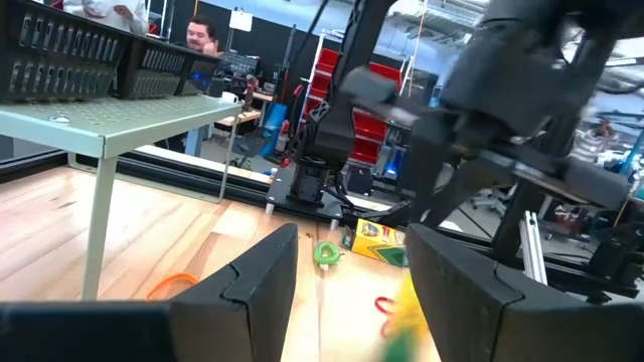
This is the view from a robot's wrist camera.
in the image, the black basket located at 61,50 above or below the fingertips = above
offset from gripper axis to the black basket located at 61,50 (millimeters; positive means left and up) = 163, 64
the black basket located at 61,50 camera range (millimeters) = 187
